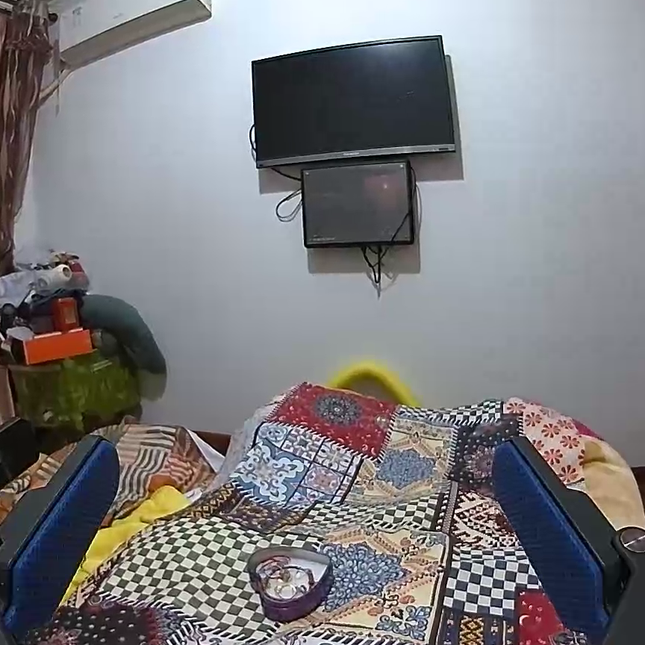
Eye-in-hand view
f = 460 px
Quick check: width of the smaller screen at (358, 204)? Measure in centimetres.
38.2 cm
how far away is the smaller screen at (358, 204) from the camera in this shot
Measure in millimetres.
1561 mm
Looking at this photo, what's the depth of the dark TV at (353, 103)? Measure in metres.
1.509 m
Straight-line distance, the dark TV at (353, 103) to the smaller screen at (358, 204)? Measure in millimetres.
372 mm
